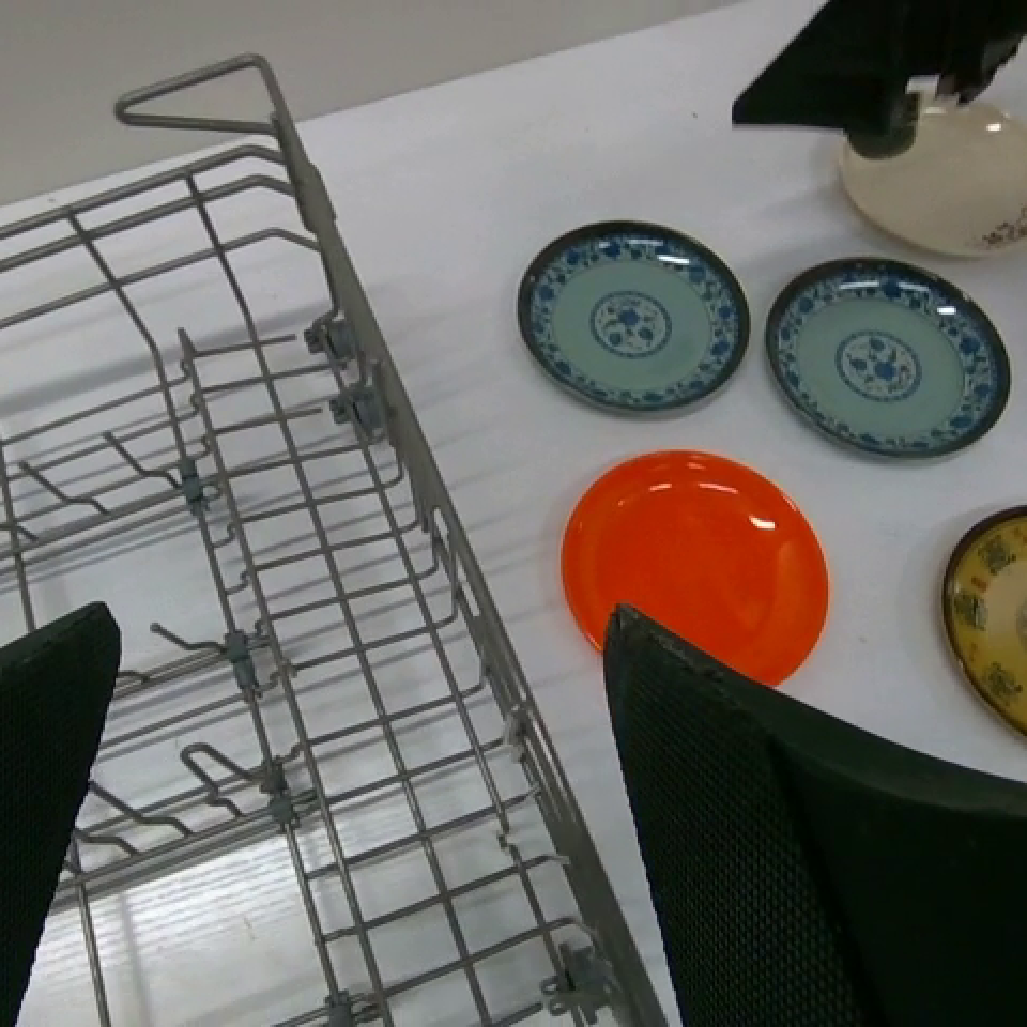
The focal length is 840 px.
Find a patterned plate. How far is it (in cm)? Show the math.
Pixel: (634, 315)
Edge pixels: (520, 317), (747, 317)
Span in the image = 747 - 520 = 227 px
True span ~ 14.8 cm
Depth = focal length * true span / span in the image = 840 * 14.8 / 227 = 54.8 cm
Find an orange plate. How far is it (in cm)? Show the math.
Pixel: (685, 535)
Edge pixels: (568, 532), (827, 588)
Span in the image = sqrt((827 - 568)**2 + (588 - 532)**2) = 265 px
True span ~ 14.9 cm
Depth = focal length * true span / span in the image = 840 * 14.9 / 265 = 47.2 cm
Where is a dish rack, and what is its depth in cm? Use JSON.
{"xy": [125, 396], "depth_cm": 55.3}
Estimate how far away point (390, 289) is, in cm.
57.9
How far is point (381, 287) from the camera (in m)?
0.580
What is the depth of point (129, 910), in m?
0.433
